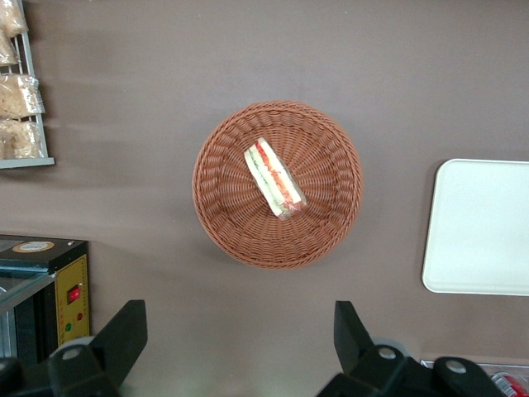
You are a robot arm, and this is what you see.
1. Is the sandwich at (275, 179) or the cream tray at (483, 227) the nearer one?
the sandwich
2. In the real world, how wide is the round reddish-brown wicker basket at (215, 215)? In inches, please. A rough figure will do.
12 inches
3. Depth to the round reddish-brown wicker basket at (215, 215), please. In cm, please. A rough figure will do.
59 centimetres
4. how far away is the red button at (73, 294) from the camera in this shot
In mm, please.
583 millimetres
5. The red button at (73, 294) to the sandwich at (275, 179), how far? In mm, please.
428 millimetres
